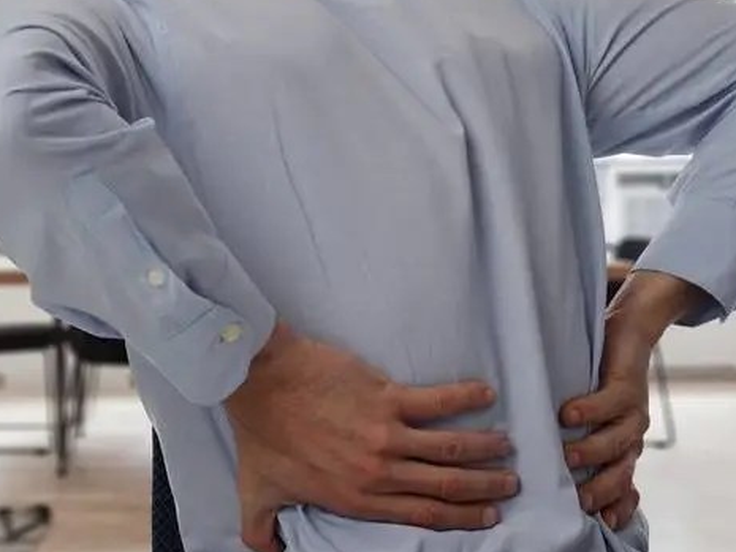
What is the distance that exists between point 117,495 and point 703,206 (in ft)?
13.6

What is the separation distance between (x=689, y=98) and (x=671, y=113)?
0.02 meters

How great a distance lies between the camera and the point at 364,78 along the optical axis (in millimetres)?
1182

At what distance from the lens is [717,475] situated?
18.2ft

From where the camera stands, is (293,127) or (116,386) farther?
(116,386)

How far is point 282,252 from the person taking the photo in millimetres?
1171

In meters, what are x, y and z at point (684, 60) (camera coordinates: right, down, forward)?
(0.27, -0.19, 1.36)

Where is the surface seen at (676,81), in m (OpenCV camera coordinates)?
(0.27, -0.17, 1.37)

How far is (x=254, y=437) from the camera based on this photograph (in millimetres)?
1169

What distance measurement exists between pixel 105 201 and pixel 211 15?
21 centimetres

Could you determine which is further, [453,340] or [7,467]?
[7,467]

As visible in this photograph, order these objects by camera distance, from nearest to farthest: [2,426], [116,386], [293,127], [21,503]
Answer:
[293,127] < [21,503] < [2,426] < [116,386]

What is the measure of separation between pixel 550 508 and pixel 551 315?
151 mm

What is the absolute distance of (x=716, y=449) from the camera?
20.0 feet

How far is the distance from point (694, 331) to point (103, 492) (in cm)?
393

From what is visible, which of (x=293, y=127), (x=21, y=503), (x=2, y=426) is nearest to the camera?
(x=293, y=127)

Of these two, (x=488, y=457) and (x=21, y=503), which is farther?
(x=21, y=503)

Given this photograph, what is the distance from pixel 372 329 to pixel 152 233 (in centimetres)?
20

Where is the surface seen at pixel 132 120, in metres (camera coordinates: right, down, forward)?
(-0.17, -0.11, 1.17)

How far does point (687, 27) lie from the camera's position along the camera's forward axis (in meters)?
1.35

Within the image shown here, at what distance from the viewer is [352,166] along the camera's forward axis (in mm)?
1168

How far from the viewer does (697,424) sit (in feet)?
22.2

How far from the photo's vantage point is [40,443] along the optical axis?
6468 millimetres
